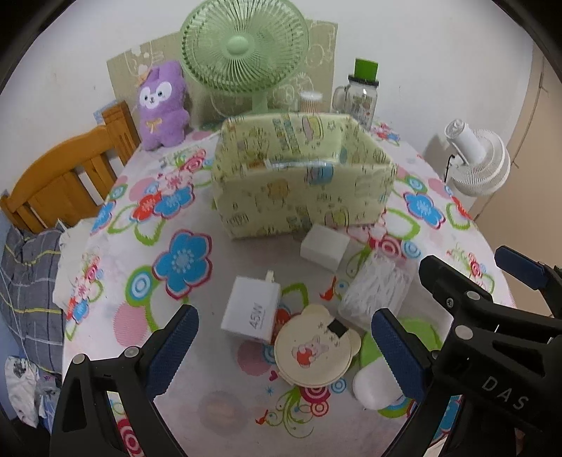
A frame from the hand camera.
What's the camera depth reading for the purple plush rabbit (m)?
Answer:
0.371 m
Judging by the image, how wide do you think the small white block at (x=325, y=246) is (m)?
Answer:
0.045 m
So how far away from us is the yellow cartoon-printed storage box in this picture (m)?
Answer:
0.187 m
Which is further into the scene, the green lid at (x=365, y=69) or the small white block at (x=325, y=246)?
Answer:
The green lid
